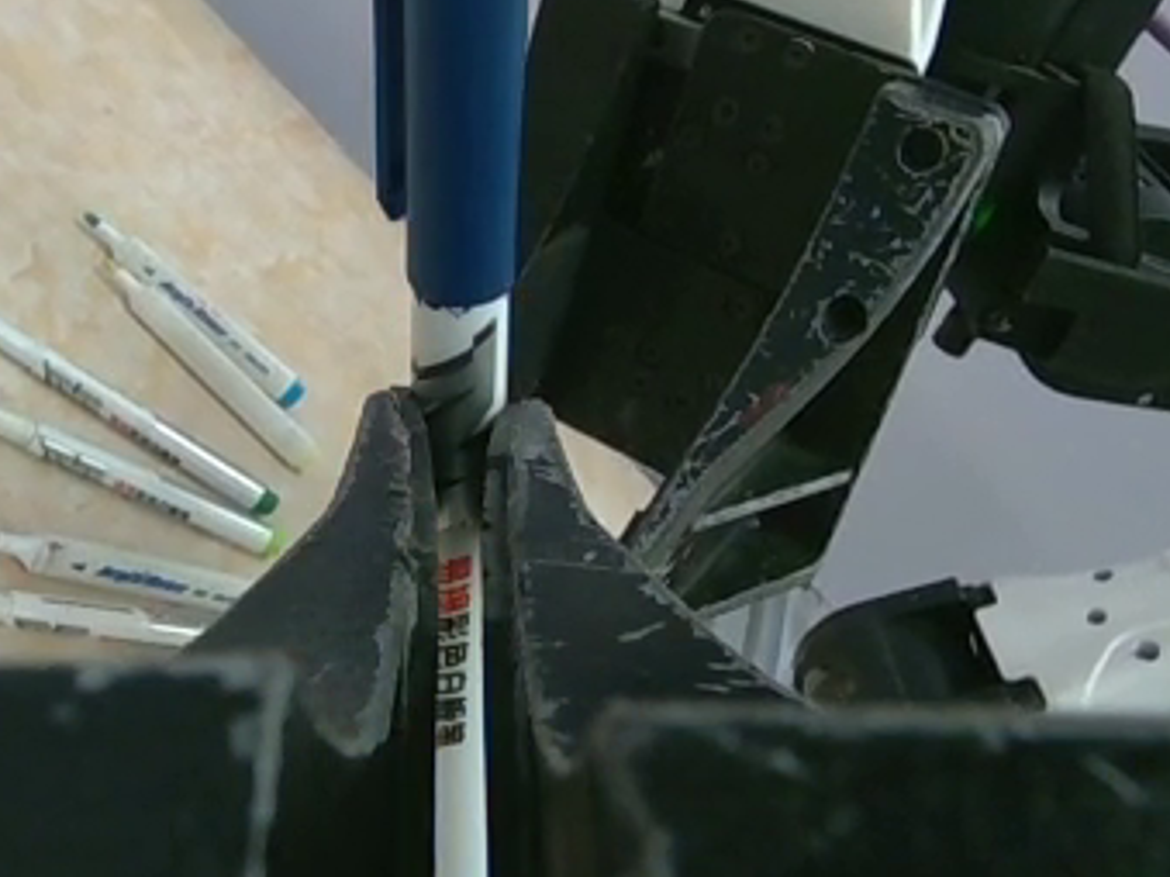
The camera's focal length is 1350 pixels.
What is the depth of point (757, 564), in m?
0.26
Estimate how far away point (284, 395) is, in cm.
54.1
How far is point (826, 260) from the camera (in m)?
0.24
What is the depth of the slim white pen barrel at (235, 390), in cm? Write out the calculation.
True span ≈ 10.3 cm
Edge pixels: (118, 273), (308, 463)
Span in the image = √((308 − 118)² + (463 − 273)²) = 269 px
Depth = focal length × true span / span in the image = 1350 × 10.3 / 269 = 51.7 cm
